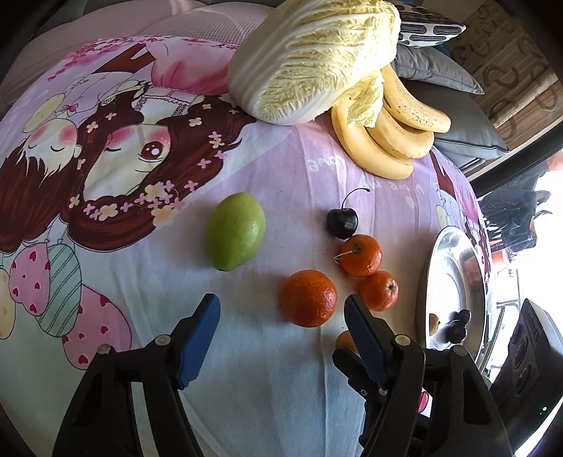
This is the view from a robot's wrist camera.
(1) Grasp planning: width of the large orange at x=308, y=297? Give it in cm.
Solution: 3.8
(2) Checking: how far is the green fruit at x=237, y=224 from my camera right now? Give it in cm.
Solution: 13.0
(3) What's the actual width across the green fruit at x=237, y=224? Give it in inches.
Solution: 1.4
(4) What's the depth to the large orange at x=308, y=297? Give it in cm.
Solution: 13.1
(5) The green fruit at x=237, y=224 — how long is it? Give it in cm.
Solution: 5.3
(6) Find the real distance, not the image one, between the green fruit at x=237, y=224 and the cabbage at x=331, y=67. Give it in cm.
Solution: 13.3
